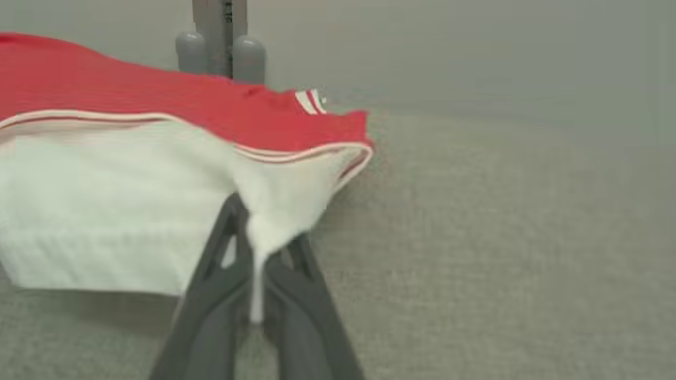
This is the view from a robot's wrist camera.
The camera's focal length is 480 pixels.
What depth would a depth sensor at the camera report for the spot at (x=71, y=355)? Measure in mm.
around 154 mm
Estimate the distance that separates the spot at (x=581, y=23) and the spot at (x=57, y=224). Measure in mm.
around 519 mm
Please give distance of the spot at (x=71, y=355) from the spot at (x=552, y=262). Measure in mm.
around 197 mm
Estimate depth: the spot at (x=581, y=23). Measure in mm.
around 500 mm
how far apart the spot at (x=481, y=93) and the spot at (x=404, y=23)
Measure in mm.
around 127 mm
